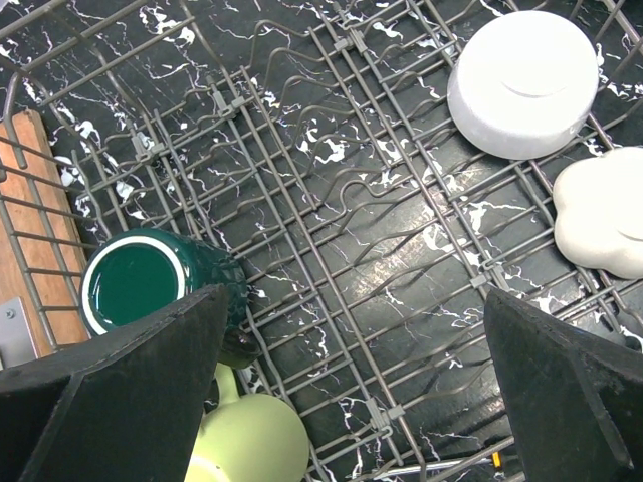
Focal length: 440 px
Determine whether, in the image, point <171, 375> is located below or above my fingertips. Point <171, 375> appears below the fingertips in the image.
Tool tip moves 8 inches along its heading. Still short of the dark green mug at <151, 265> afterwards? no
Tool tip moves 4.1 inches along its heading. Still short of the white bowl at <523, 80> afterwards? yes
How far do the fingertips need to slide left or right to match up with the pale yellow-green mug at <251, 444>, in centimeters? I'd say 6.6 centimeters to the left.
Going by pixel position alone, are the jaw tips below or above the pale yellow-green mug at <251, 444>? The jaw tips appear above the pale yellow-green mug at <251, 444> in the photo.
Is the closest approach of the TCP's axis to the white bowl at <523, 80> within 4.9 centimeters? no
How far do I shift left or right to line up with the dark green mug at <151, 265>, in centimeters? Maybe 13.1 centimeters to the left.
